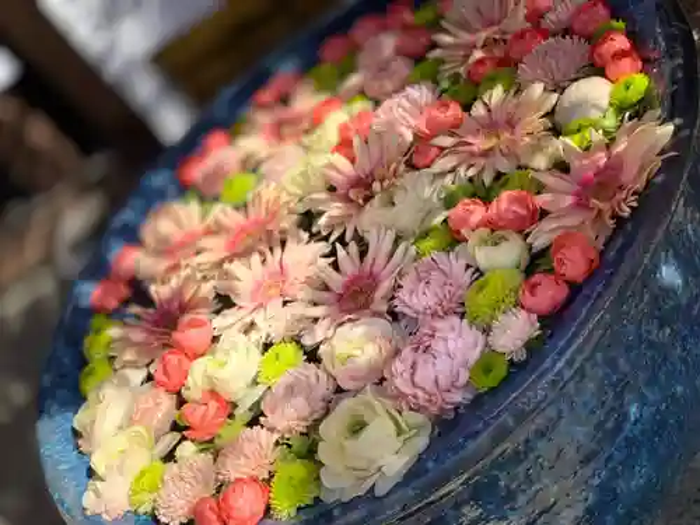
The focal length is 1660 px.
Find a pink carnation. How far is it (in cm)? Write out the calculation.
Location: (436, 367)
Edges: (406, 408), (468, 324)
Size in the image = √((468 - 406)² + (408 - 324)²) = 104 px
Physical size ≈ 5.2 cm
Depth = focal length · physical size / size in the image = 1660 · 5.2 / 104 = 83.0 cm
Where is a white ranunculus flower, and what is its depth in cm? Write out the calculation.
Location: (368, 445)
Edges: (321, 489), (412, 412)
Size in the image = √((412 - 321)² + (489 - 412)²) = 119 px
Physical size ≈ 5.9 cm
Depth = focal length · physical size / size in the image = 1660 · 5.9 / 119 = 82.3 cm
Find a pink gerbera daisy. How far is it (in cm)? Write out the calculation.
Location: (601, 181)
Edges: (531, 242), (671, 123)
Size in the image = √((671 - 531)² + (242 - 123)²) = 184 px
Physical size ≈ 9.3 cm
Depth = focal length · physical size / size in the image = 1660 · 9.3 / 184 = 83.9 cm
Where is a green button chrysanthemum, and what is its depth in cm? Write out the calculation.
Location: (293, 487)
Edges: (275, 518), (310, 461)
Size in the image = √((310 - 275)² + (518 - 461)²) = 67 px
Physical size ≈ 3.5 cm
Depth = focal length · physical size / size in the image = 1660 · 3.5 / 67 = 86.7 cm
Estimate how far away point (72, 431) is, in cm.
97.7
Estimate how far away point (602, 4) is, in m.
0.937
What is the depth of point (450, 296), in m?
0.859
